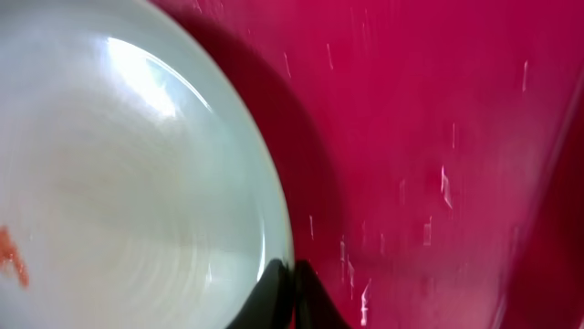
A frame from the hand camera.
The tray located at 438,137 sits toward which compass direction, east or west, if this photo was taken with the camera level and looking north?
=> East.
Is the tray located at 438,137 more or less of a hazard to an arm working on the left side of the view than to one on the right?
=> Less.
